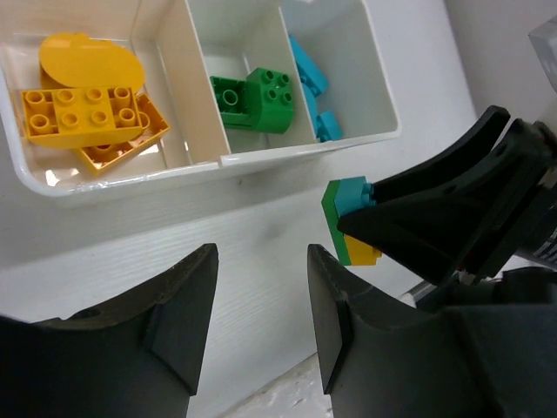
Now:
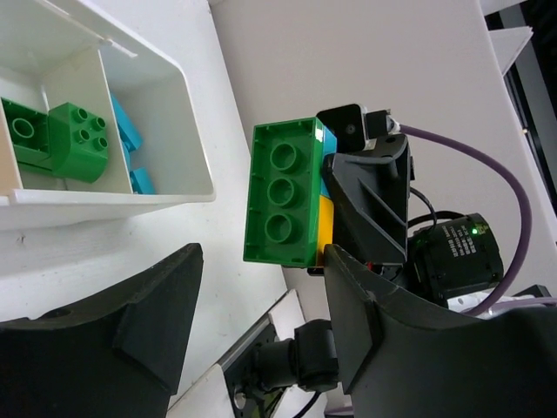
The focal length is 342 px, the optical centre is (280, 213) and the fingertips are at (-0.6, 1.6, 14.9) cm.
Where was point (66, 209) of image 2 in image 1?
[260, 163]
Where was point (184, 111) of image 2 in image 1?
[367, 45]
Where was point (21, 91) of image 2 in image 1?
[228, 62]
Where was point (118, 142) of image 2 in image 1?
[301, 94]
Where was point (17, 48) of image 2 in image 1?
[225, 22]
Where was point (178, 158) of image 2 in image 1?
[361, 95]
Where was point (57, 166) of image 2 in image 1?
[255, 124]
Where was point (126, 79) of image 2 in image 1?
[309, 24]
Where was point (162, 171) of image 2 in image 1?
[346, 111]
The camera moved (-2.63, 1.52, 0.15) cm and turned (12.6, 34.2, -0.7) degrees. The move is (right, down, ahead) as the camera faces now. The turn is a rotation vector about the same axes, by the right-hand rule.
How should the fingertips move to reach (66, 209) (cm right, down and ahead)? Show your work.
Same point in image 1: (260, 163)
Lens distortion: small
Corrected for the turn = (260, 163) rotated by (-12.6, -34.2, 0.7) degrees = (18, 236)
Shift in x = 18 - 66 = -48 px
Pixels from centre = 18 - 280 = -262 px
Depth = (focal length × move right - pixels from centre × move ahead) / shift = (342 × (-2.63) - (-262) × 0.15) / (-48) = (-899.46 - (-39.3)) / (-48) = -860.16 / (-48) = 17.9 cm
Right of the camera = (x - centre x) × depth / focal length = (66 - 280) × 17.9 / 342 = -11.2 cm
Down from the camera = (y - centre y) × depth / focal length = (209 - 213) × 17.9 / 342 = -0.2 cm
From the fingertips = (right, down, depth) - fingertips = (-11.2, -0.2, 17.9) - (-0.6, 1.6, 14.9) = (-10.6, -1.8, 3.0) cm
Between the fingers? no
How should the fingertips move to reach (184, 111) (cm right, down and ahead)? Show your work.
Same point in image 1: (367, 45)
Lens distortion: small
Corrected for the turn = (367, 45) rotated by (-12.6, -34.2, 0.7) degrees = (158, 129)
Shift in x = 158 - 184 = -26 px
Pixels from centre = 158 - 280 = -122 px
Depth = (focal length × move right - pixels from centre × move ahead) / shift = (342 × (-2.63) - (-122) × 0.15) / (-26) = (-899.46 - (-18.3)) / (-26) = -881.16 / (-26) = 33.9 cm
Right of the camera ≈ -9.5 cm
Down from the camera ≈ -10.3 cm
From the fingertips = (right, down, depth) - fingertips = (-9.5, -10.3, 33.9) - (-0.6, 1.6, 14.9) = (-8.9, -11.9, 19.0) cm
Between the fingers? no
